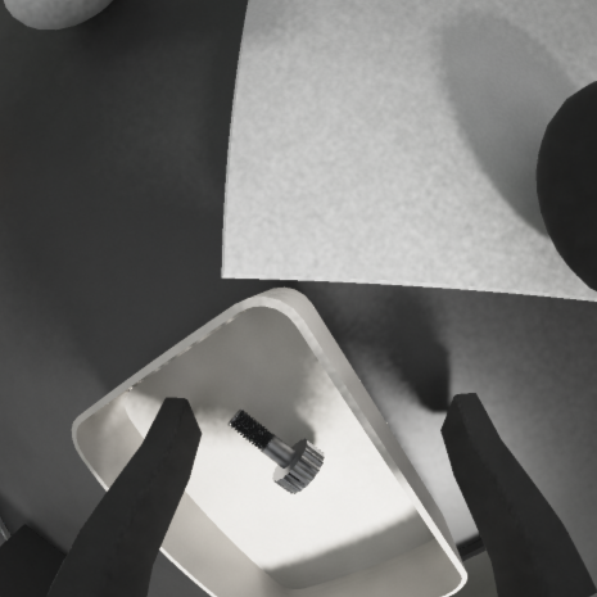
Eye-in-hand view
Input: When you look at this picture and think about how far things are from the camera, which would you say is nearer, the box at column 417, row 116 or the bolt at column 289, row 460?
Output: the box
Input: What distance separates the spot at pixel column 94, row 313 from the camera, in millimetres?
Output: 122 mm
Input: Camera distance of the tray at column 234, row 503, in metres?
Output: 0.121 m
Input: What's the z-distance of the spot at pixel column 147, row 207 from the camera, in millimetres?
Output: 115 mm
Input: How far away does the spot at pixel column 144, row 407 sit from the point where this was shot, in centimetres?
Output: 12.0 cm
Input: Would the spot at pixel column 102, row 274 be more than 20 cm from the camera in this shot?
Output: nope
